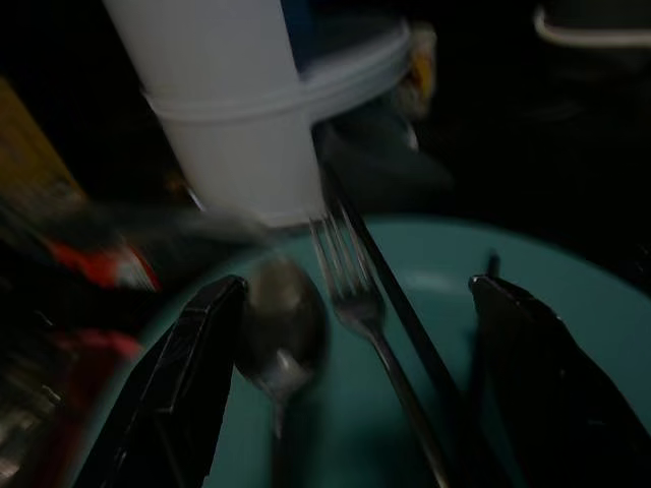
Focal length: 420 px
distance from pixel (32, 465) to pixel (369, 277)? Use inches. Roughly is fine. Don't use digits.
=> seven inches
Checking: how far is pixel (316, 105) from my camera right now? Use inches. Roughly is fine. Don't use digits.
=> twelve inches
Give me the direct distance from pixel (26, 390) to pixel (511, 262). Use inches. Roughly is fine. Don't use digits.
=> ten inches
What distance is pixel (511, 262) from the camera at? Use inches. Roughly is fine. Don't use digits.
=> seven inches
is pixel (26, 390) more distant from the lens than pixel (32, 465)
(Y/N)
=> Y
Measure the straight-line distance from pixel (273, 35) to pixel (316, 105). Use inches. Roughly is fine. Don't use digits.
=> two inches
